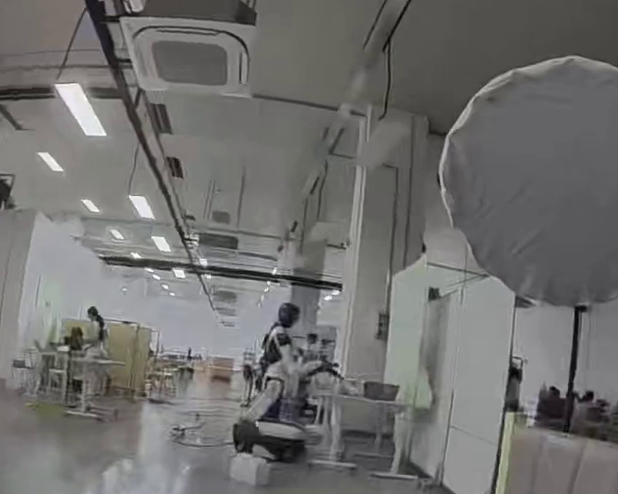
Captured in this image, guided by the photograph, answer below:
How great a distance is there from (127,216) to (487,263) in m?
7.63

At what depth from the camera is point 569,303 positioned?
56.04 inches

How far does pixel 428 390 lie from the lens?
3911 millimetres

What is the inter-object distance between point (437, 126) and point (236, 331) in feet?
15.59

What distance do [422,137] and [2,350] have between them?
7.41 meters

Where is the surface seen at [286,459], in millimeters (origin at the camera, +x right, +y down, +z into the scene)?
(-207, 1974, 3916)

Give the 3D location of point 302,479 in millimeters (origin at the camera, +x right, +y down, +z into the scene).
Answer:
(-46, 1898, 3390)

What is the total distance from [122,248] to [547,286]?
7862 mm

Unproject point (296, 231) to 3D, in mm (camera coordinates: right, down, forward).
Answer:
(-218, -287, 8467)

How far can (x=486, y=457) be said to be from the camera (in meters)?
2.76

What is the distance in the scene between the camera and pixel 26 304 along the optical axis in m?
6.33

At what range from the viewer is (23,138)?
712.8 cm

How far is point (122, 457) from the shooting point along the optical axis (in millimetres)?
3406

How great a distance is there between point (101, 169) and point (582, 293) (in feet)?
26.40

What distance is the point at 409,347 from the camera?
171.56 inches

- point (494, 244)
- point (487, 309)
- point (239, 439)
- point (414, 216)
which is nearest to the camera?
point (494, 244)

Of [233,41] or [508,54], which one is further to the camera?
[508,54]

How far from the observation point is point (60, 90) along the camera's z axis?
13.411 ft

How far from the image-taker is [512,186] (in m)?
1.38

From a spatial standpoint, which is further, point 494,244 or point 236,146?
point 236,146

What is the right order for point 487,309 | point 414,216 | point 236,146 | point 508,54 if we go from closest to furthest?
point 487,309, point 508,54, point 414,216, point 236,146

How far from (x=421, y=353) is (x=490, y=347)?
1.10 m
